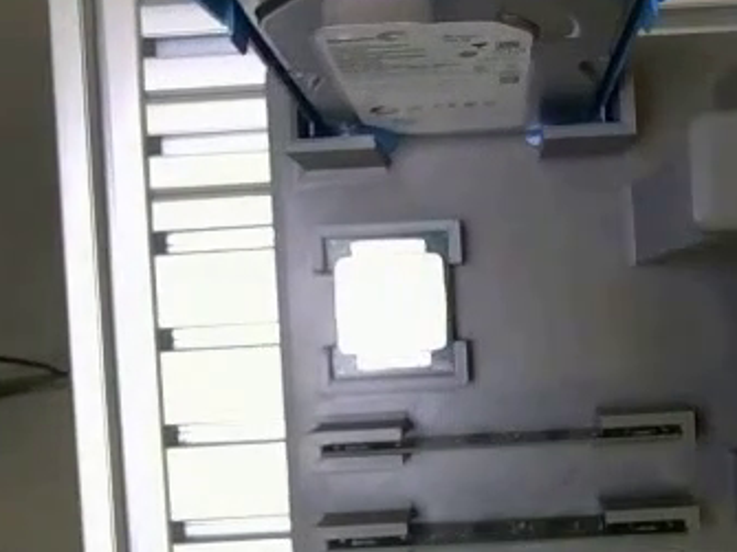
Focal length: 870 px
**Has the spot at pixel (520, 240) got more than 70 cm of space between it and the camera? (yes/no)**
no

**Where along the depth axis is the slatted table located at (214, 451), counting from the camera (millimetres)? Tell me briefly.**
In this image, the depth of the slatted table located at (214, 451) is roughly 364 mm.

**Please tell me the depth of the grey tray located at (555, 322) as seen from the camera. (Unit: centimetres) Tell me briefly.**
The camera sees the grey tray located at (555, 322) at a depth of 33.8 cm.

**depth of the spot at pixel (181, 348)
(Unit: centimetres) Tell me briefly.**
Along the camera's viewing axis, the spot at pixel (181, 348) is 37.0 cm out.

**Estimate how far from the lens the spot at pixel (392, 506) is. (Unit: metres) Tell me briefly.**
The depth of the spot at pixel (392, 506) is 0.344 m.

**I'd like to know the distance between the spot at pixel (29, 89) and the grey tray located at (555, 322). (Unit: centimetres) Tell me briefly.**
From the spot at pixel (29, 89) to the grey tray located at (555, 322) it is 112.5 cm.

